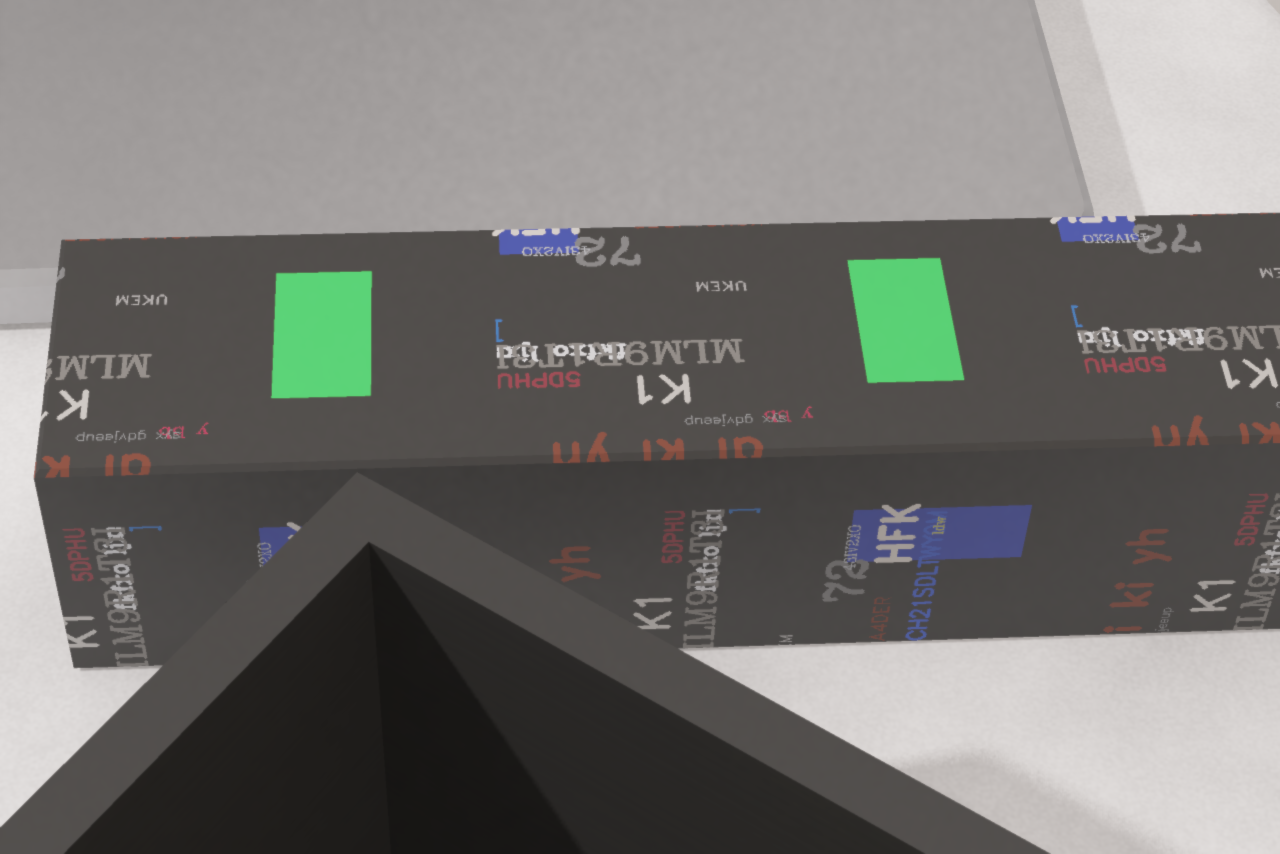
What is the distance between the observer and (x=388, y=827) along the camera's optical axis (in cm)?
34.1

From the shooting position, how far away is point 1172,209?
0.450m

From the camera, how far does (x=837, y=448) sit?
354 millimetres

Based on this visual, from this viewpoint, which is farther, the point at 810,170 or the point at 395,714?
the point at 810,170

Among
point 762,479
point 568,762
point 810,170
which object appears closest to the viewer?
point 568,762

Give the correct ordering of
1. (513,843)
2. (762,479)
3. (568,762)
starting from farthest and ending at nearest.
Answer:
1. (762,479)
2. (513,843)
3. (568,762)

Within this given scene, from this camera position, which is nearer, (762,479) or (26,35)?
(762,479)

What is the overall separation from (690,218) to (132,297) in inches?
3.90

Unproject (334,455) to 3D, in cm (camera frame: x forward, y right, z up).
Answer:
(35.0, -4.0, -0.4)

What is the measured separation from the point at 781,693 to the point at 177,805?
11.6 cm

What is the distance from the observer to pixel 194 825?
293mm

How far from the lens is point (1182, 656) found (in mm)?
386

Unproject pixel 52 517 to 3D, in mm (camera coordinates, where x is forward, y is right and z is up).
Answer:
(353, -78, -12)

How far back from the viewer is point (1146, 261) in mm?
380

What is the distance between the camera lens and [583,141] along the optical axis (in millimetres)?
439

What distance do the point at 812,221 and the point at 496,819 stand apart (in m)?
0.140

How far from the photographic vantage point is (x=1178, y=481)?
0.363 metres

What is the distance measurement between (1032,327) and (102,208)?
15.2 centimetres

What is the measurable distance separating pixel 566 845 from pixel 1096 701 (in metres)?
0.098

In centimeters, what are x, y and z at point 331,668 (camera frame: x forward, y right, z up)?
(30.5, -3.5, -2.8)

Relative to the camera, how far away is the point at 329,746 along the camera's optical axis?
0.314 m

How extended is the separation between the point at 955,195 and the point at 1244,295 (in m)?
0.069

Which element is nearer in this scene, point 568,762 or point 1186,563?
point 568,762
